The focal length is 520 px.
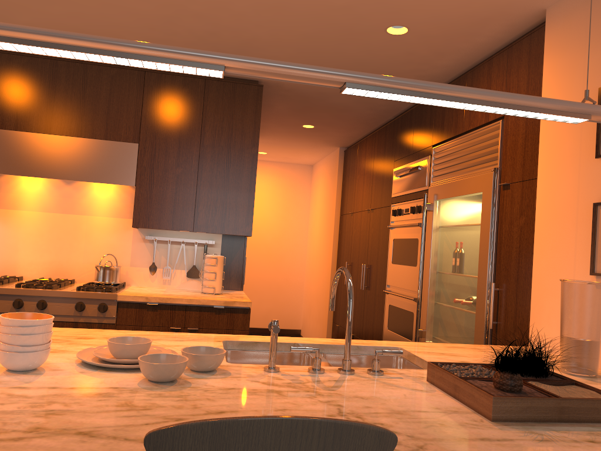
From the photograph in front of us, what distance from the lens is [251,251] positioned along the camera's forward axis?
7815 mm

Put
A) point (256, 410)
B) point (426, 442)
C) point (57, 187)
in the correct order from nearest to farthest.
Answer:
point (426, 442) → point (256, 410) → point (57, 187)

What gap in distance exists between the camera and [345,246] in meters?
6.03

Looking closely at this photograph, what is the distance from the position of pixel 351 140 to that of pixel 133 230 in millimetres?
2882

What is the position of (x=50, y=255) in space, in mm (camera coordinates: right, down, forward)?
(-1920, 228, 4002)

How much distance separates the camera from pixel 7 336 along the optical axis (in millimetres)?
1404

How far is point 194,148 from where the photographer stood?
12.9ft

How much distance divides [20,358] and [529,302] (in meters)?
2.26

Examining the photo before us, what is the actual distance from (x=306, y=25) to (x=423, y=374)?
2104 millimetres

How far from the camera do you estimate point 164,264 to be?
4.16m

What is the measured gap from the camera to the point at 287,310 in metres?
7.89

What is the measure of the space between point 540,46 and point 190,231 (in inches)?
102

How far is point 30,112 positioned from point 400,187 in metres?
2.92

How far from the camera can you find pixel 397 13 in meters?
2.77

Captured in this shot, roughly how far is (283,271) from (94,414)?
6.77 meters

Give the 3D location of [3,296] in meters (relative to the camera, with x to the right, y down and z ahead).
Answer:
(-1.90, 0.46, 3.33)

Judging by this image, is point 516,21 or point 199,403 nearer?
point 199,403

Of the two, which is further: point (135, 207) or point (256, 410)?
point (135, 207)

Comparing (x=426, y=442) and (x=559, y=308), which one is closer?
(x=426, y=442)

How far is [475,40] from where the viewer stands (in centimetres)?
304

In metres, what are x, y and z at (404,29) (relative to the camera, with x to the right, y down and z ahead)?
(0.60, -1.14, 3.01)

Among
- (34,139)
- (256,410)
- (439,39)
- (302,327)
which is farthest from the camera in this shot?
(302,327)

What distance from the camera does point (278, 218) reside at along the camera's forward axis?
25.9 ft
